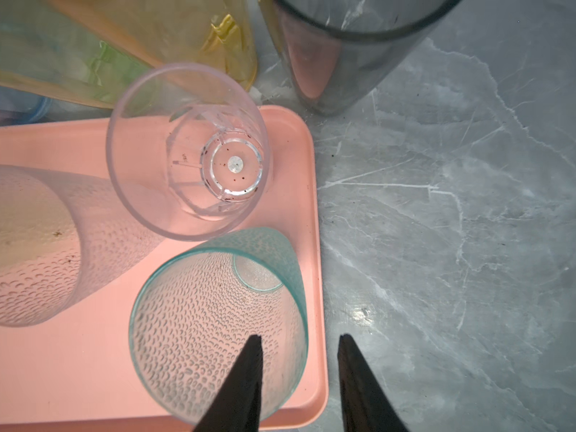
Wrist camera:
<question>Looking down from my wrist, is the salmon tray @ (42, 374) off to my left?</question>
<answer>Yes</answer>
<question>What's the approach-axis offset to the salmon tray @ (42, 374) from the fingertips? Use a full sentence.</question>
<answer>The forward offset of the salmon tray @ (42, 374) from the gripper's fingertips along the gripper's pointing direction is 0.078 metres.</answer>
